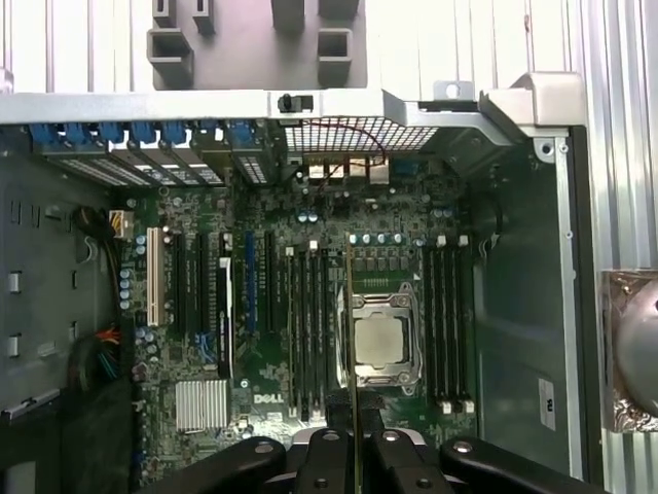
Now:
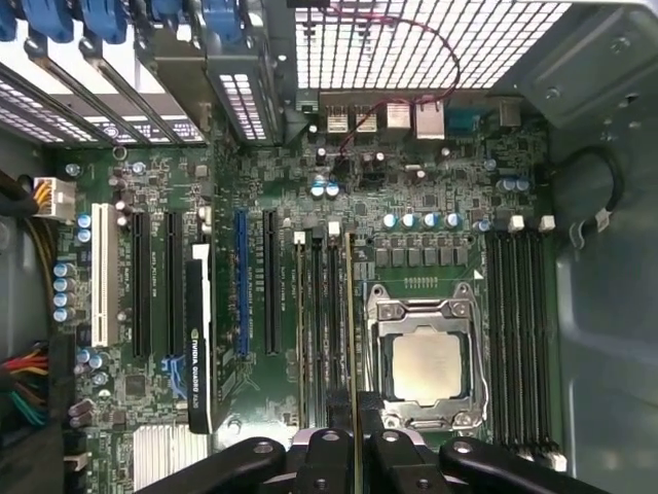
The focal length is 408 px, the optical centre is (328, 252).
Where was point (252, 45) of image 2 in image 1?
[258, 143]
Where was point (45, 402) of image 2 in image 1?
[118, 363]
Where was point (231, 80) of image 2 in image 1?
[246, 159]
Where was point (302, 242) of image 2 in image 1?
[291, 254]
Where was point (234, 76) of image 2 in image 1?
[248, 157]
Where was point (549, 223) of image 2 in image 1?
[464, 241]
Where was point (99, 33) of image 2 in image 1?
[171, 139]
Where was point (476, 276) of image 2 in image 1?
[415, 277]
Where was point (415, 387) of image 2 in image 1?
[371, 355]
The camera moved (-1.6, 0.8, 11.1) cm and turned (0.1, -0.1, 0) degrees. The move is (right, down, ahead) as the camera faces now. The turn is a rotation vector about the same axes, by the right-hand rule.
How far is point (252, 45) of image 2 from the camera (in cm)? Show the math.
Same point in image 1: (258, 143)
Lens distortion: small
Corrected for the turn = (258, 143) rotated by (-0.1, 0.1, 0) degrees = (259, 144)
Disparity in y = 144 - 45 = 99 px
Pixels from centre = 144 - 252 = -108 px
Depth = (focal length * move down - pixels from centre * move ahead) / disparity = (408 * 0.8 - (-108) * 11.1) / 99 = (326.4 - (-1198.8)) / 99 = 1525.2 / 99 = 15.4 cm
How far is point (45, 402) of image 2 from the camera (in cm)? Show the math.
Same point in image 1: (118, 363)
Lens distortion: small
Corrected for the turn = (118, 363) rotated by (-0.1, 0.1, 0) degrees = (119, 364)
Disparity in x = 119 - 45 = 74 px
Pixels from centre = 119 - 328 = -209 px
Depth = (focal length * move right - pixels from centre * move ahead) / disparity = (408 * (-1.6) - (-209) * 11.1) / 74 = (-652.8 - (-2319.9)) / 74 = 1667.1 / 74 = 22.5 cm
